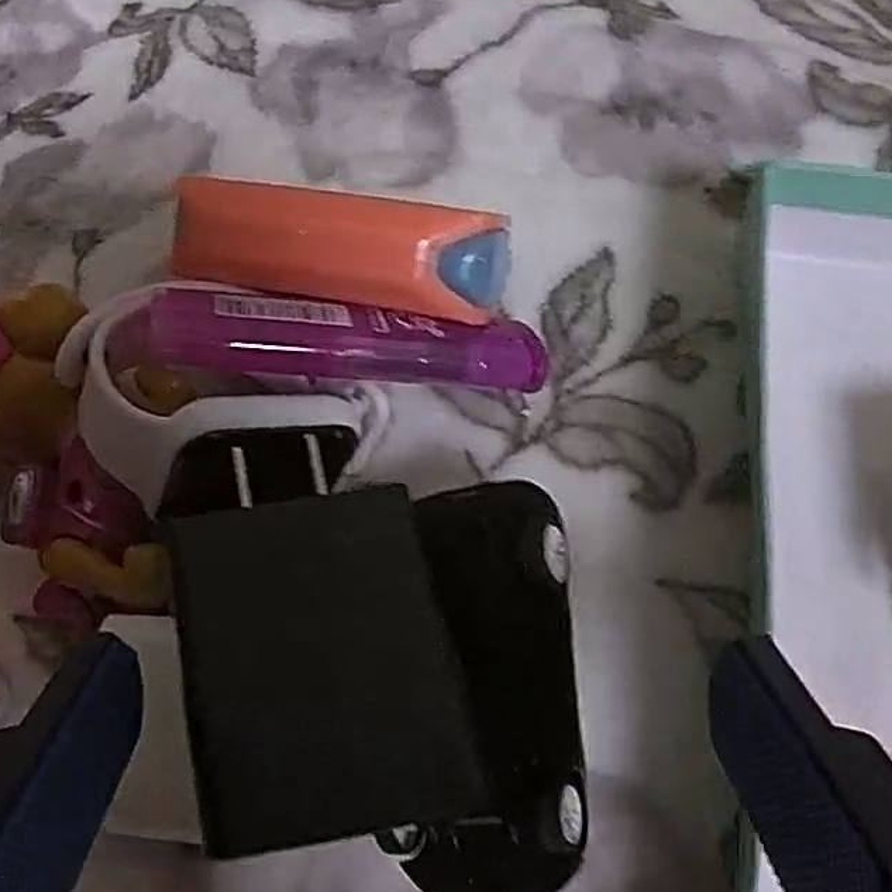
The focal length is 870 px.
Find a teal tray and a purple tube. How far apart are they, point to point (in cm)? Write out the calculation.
Teal tray: at (844, 362), depth ≈ 17.8 cm
Purple tube: at (338, 343), depth ≈ 16.2 cm
Gap in the image plane ≈ 11.1 cm
Depth gap = 17.8 − 16.2 = 1.6 cm
Total distance = √(gap in the image plane² + depth gap²) = √(11.1² + 1.6²) = 11.2 cm
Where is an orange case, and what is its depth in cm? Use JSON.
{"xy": [331, 244], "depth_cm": 16.6}
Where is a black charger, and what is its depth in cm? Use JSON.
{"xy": [324, 646], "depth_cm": 11.5}
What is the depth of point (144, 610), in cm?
15.5
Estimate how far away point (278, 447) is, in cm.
15.0
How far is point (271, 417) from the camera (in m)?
0.150
